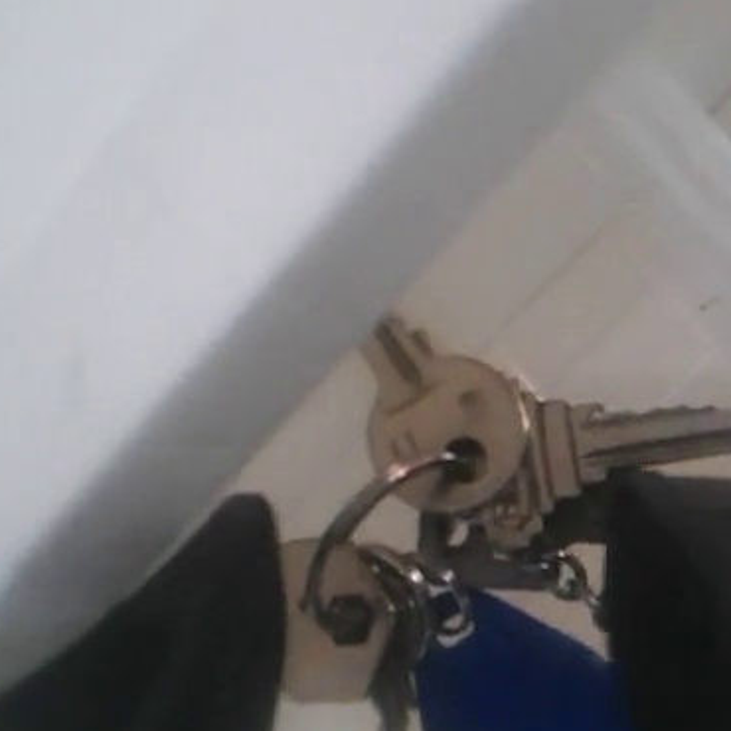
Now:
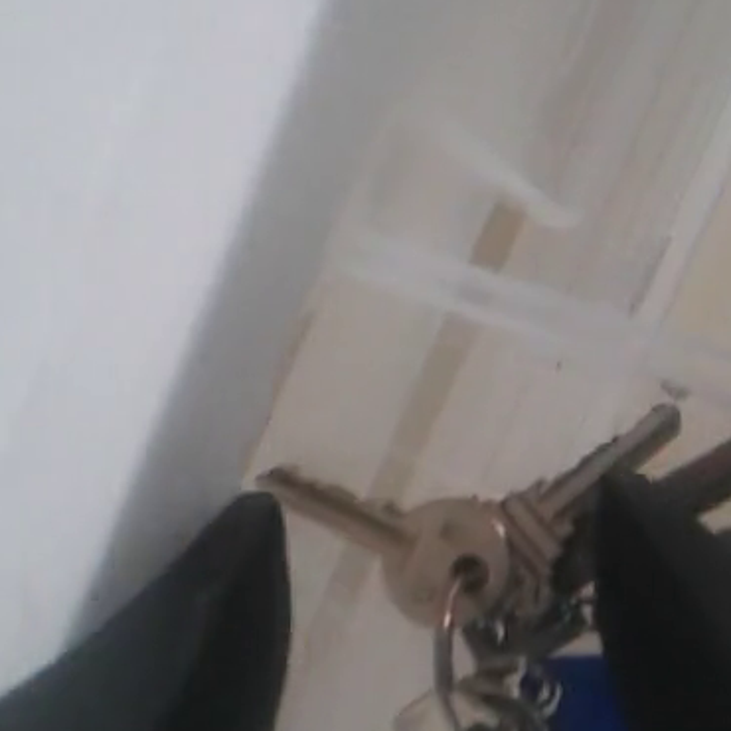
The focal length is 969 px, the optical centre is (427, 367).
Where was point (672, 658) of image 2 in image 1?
on the gripper
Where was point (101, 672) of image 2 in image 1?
on the gripper
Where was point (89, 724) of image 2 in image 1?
on the gripper
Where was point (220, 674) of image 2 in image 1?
on the gripper
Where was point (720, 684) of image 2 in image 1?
on the gripper
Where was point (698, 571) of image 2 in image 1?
on the gripper
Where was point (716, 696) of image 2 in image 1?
on the gripper
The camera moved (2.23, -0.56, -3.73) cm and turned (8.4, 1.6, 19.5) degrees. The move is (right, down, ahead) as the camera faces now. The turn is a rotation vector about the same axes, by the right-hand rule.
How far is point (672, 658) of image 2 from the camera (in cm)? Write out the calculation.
Same point in image 1: it moves with the camera, so can't triangulate
Estimated depth: about 7.9 cm
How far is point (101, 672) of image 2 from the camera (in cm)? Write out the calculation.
Same point in image 1: it moves with the camera, so can't triangulate
Estimated depth: about 8.0 cm
